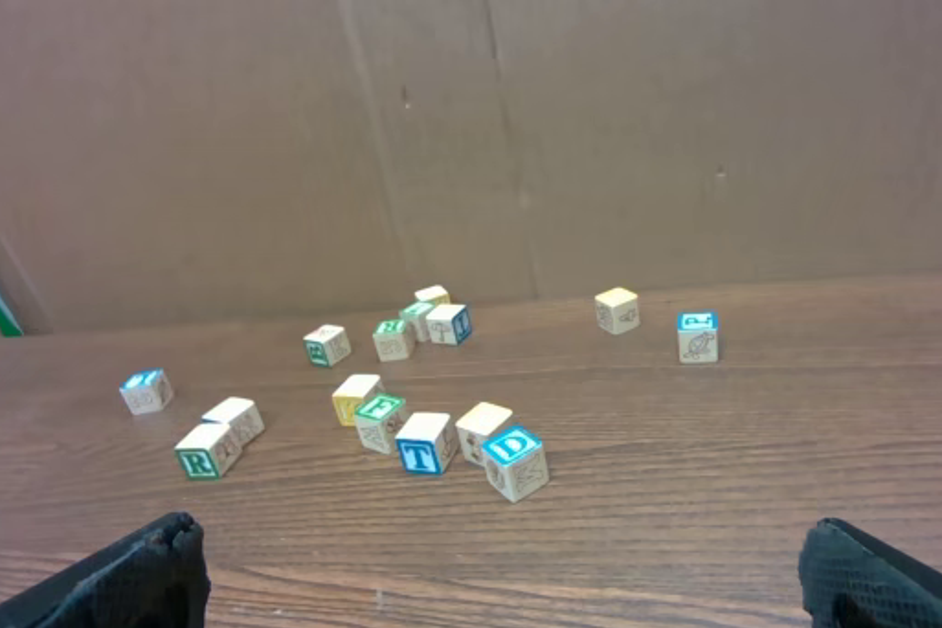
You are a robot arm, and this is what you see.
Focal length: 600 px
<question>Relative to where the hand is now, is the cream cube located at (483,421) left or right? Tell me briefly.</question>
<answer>From what I can see, left.</answer>
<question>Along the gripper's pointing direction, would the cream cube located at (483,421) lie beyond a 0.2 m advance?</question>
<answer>Yes.</answer>
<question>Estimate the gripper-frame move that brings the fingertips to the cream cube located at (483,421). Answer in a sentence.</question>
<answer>It's 0.025 m to the left, 0.155 m down and 0.270 m forward in the gripper's frame.</answer>
